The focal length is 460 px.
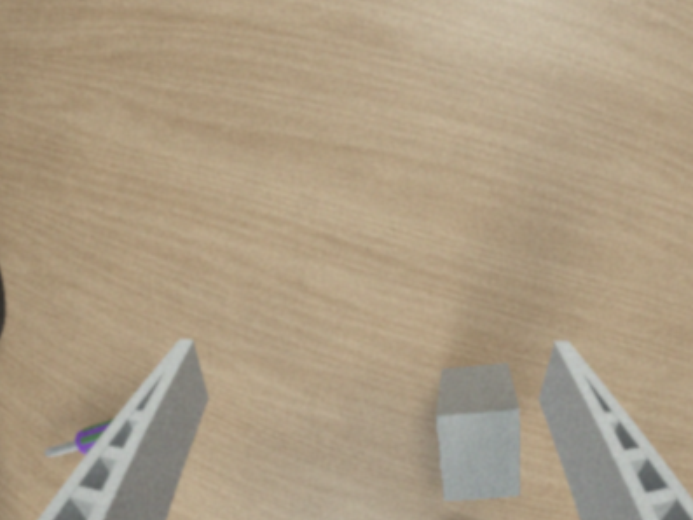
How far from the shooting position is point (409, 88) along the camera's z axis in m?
0.182

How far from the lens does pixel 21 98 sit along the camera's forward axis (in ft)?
0.771

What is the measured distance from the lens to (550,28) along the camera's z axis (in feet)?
0.535

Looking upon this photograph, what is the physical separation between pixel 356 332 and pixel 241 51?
0.139 m

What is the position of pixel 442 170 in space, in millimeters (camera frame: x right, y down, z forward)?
(39, -37, 183)

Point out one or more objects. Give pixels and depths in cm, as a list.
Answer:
- block [479,433]: 15.0 cm

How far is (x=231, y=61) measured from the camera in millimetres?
198

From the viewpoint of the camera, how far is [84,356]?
0.810ft

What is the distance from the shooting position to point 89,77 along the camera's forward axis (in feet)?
0.719

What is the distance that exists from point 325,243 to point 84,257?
14.5 centimetres

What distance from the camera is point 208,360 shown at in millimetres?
224

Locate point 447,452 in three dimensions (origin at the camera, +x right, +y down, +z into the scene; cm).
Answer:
(3.5, 6.9, 15.4)

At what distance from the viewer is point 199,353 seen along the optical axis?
22.4cm

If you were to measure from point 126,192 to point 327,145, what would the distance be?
0.111 meters
